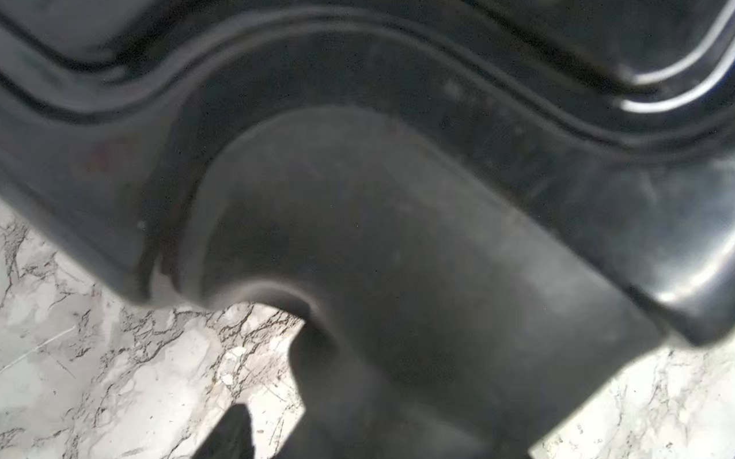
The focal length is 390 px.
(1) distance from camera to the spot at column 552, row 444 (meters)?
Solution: 0.28 meters
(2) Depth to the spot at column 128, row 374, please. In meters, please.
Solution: 0.27 meters
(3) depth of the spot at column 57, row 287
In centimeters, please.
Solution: 27 centimeters
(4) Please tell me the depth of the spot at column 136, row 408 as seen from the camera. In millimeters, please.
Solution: 269 millimeters
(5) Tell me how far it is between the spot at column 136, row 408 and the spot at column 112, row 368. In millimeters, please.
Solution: 31 millimeters
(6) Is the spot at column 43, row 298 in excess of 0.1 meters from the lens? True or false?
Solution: True
